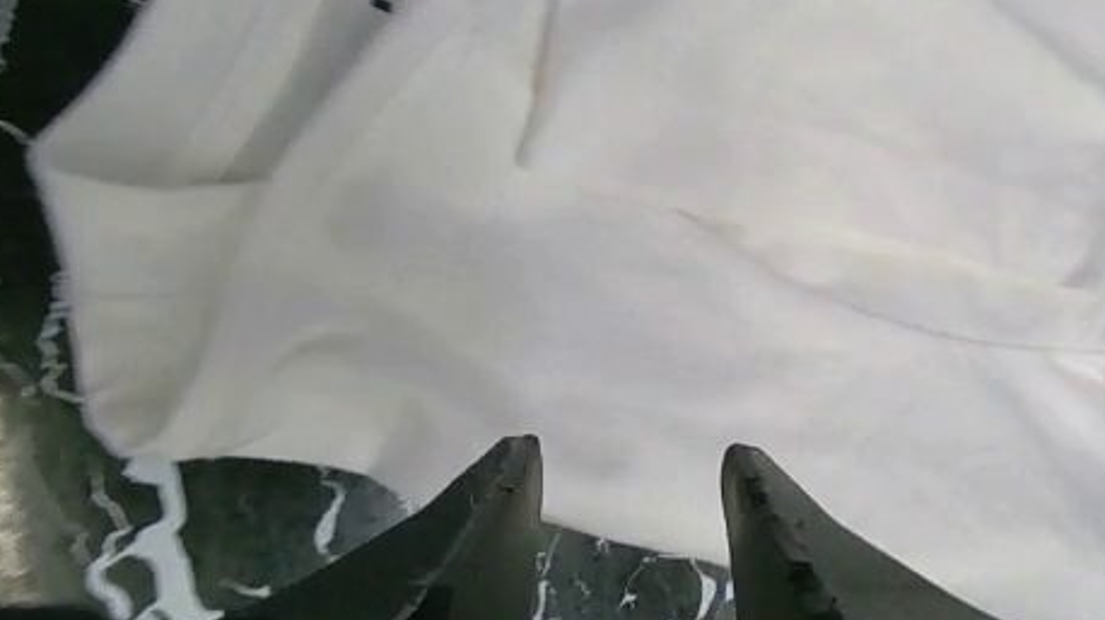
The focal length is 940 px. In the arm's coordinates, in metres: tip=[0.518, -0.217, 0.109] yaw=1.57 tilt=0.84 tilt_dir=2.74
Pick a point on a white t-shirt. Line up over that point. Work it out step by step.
White t-shirt: pixel (785, 150)
Where the gripper would land: (499, 397)
Offset right in the image ≈ 0.072 m
Offset up in the image ≈ 0.059 m
Image right, in the arm's axes = (cos(yaw), sin(yaw)) = (cos(1.57), sin(1.57)) = (0.001, 1.000)
Image up, in the arm's axes = (-sin(yaw), cos(yaw)) = (-1.000, 0.001)
Move = offset right × image right + offset up × image up = 0.072 × (0.001, 1.000) + 0.059 × (-1.000, 0.001) = (-0.059, 0.072) m
Target = tip + move = (0.518, -0.217) + (-0.059, 0.072) = (0.459, -0.145) m
Length of the move = √((-0.059)² + 0.072²) = 0.093 m
Lined up to begin with (within 0.02 m)? 0.093 ≥ 0.02, so no
